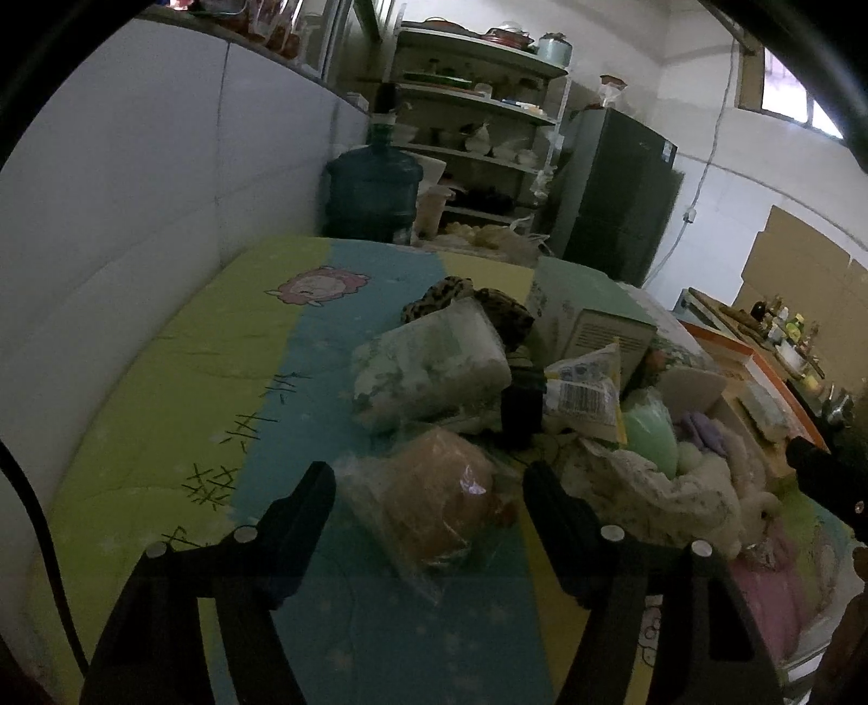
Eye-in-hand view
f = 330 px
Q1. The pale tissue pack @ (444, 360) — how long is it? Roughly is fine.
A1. Around 7 centimeters long.

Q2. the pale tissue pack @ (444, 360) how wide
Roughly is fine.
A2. Just about 5 centimeters.

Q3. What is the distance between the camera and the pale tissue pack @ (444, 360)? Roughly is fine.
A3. Somewhere near 15 centimeters.

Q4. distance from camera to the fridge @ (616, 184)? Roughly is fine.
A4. It's about 145 centimeters away.

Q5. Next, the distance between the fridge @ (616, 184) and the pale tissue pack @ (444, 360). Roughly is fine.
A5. About 201 centimeters, straight-line.

